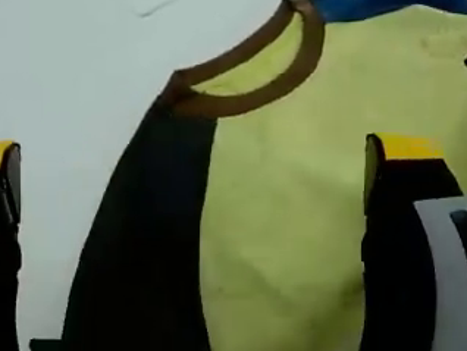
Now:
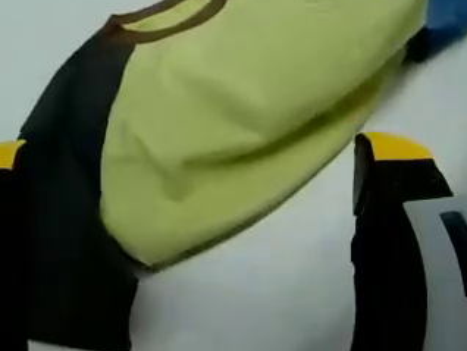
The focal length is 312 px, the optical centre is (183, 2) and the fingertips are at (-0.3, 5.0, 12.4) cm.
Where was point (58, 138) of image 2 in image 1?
[135, 251]
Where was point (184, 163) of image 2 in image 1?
[315, 299]
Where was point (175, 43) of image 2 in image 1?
[272, 117]
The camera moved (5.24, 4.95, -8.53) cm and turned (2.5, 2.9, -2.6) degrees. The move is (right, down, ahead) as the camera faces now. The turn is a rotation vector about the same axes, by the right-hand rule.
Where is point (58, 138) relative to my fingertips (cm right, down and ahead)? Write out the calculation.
In image 1: (135, 251)
Lens distortion: too large to triangulate
Depth by eye ~ 19.7 cm
Right of the camera ~ -9.0 cm
Down from the camera ~ 9.8 cm
Offset = (right, down, depth) - fingertips = (-9.0, 9.8, 19.7) - (-0.3, 5.0, 12.4) = (-8.7, 4.8, 7.3) cm
If I closed now, would that point be between the fingertips? no
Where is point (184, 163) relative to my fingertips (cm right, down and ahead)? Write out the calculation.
In image 1: (315, 299)
Lens distortion: too large to triangulate
Depth by eye ~ 16.9 cm
Right of the camera ~ 0.1 cm
Down from the camera ~ 9.6 cm
Offset = (right, down, depth) - fingertips = (0.1, 9.6, 16.9) - (-0.3, 5.0, 12.4) = (0.4, 4.6, 4.5) cm
If I closed now, would that point be between the fingertips? no
